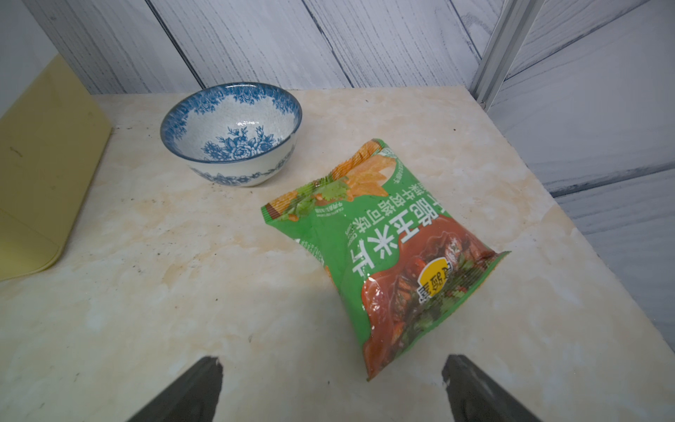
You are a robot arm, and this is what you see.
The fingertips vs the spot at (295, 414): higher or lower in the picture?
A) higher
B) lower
A
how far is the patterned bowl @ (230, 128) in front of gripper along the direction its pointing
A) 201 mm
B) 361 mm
A
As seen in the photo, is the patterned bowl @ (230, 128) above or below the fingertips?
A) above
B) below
A
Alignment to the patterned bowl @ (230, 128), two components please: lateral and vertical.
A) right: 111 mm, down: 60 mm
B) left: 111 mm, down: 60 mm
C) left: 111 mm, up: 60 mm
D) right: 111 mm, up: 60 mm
C
